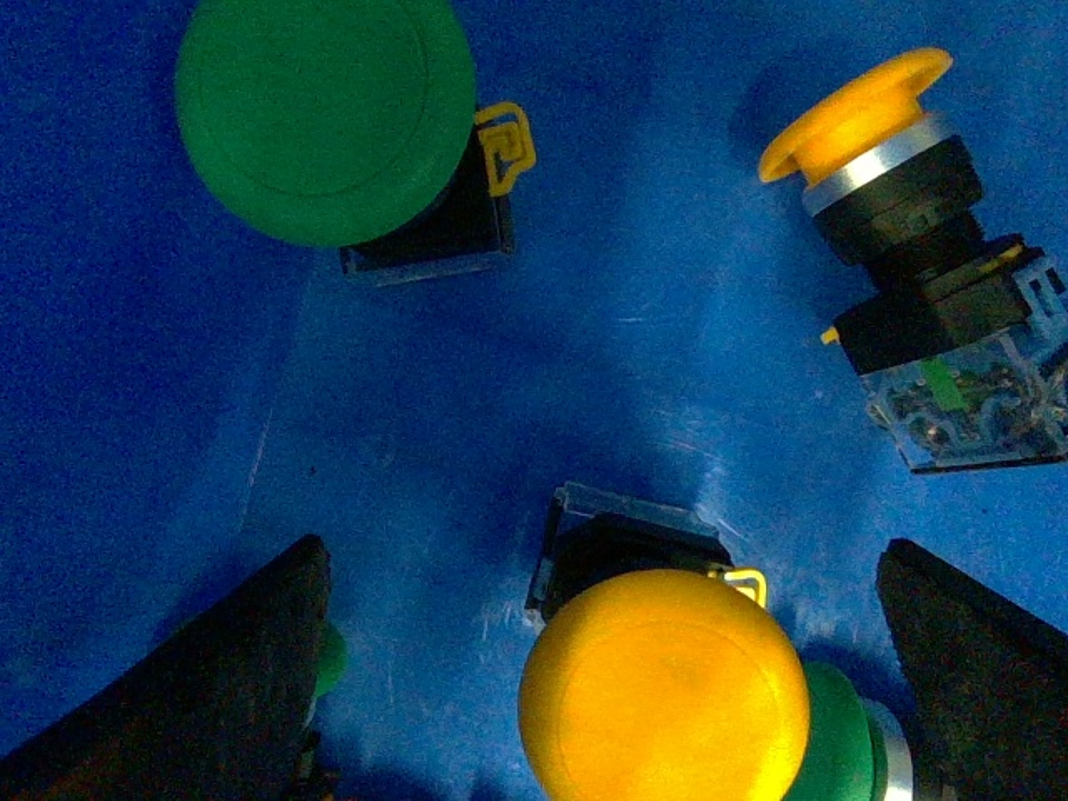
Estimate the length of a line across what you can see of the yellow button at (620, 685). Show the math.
Actual span ~ 3.6 cm
Endpoints: (521, 685), (805, 685)
Apparent span = 805 - 521 = 284 px
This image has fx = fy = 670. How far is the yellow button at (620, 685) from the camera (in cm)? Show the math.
Distance = focal length * actual span / apparent span = 670 * 3.6 / 284 = 8.5 cm
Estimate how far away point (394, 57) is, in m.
0.09
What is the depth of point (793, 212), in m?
0.15
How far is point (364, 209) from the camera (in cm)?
8.7
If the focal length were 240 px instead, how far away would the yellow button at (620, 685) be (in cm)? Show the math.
Distance = focal length * actual span / apparent span = 240 * 3.6 / 284 = 3.0 cm
